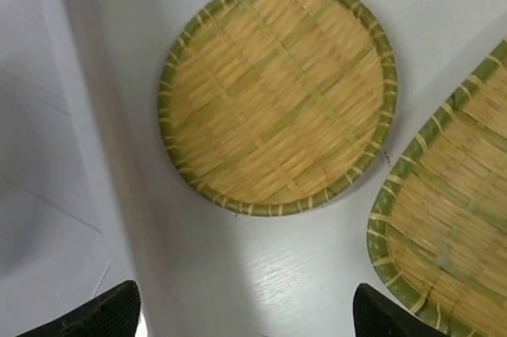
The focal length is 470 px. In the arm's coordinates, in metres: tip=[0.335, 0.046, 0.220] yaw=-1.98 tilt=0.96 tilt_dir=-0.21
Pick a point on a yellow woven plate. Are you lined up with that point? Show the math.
Yellow woven plate: at (280, 80)
Going straight down, the gripper lands at: (333, 277)
Error right in the picture ~ -0.036 m
Error up in the picture ~ 0.147 m
Picture right, in the arm's axes = (cos(yaw), sin(yaw)) = (cos(-1.98), sin(-1.98)) = (-0.398, -0.917)
Picture up, in the arm's axes = (-sin(yaw), cos(yaw)) = (0.917, -0.398)
Move = error right * picture right + error up * picture up = -0.036 * (-0.398, -0.917) + 0.147 * (0.917, -0.398) = (0.149, -0.025) m
Target = tip + move = (0.335, 0.046) + (0.149, -0.025) = (0.484, 0.021) m
Distance to move = sqrt(0.149**2 + (-0.025)**2) = 0.151 m
Lined up (within 0.02 m)? 0.151 >= 0.02, so no
